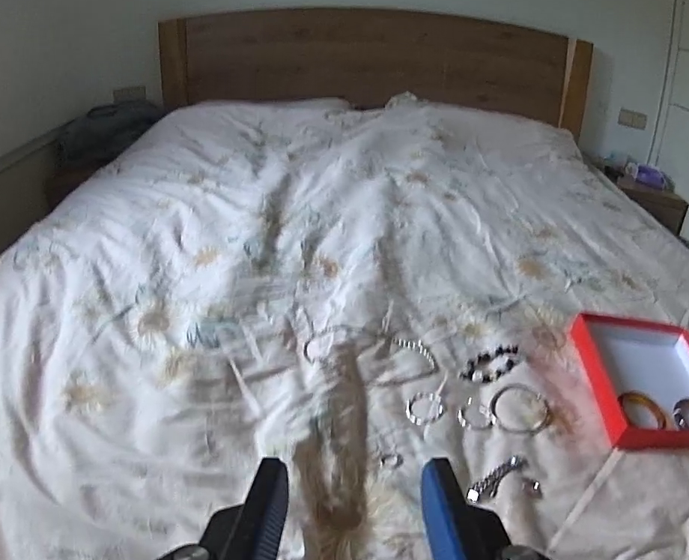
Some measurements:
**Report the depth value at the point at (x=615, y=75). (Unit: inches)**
About 70.1 inches

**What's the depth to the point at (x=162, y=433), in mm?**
About 420 millimeters

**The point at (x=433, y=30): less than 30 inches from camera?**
No

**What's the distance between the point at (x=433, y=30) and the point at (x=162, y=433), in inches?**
About 73.1 inches

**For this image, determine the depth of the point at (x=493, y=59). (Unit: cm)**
About 175.7 centimeters

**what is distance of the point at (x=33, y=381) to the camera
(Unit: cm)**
About 47.8 centimeters

